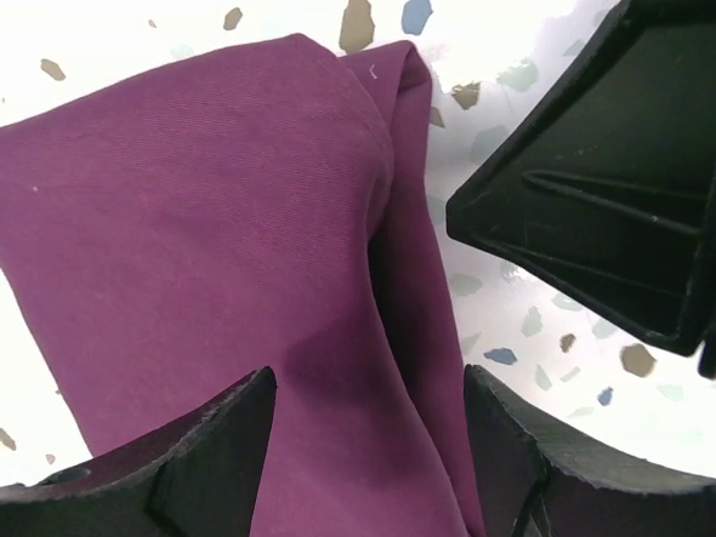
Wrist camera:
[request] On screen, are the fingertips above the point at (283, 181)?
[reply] no
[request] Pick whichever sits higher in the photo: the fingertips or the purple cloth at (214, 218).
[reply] the purple cloth at (214, 218)
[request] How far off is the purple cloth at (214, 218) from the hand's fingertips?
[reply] 71 millimetres
